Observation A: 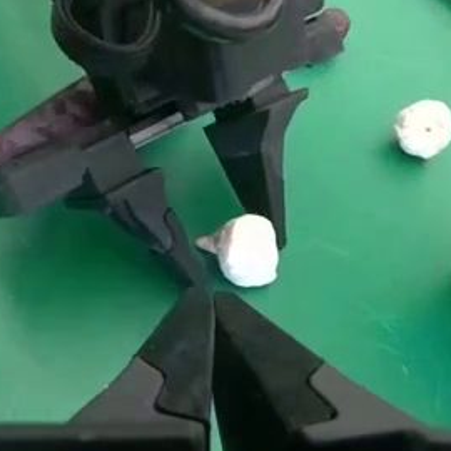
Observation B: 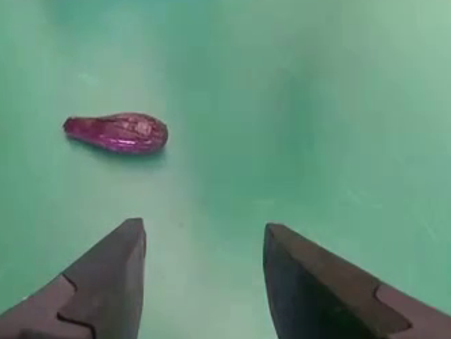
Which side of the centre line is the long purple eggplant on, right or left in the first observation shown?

Left.

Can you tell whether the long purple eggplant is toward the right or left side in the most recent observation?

Left.

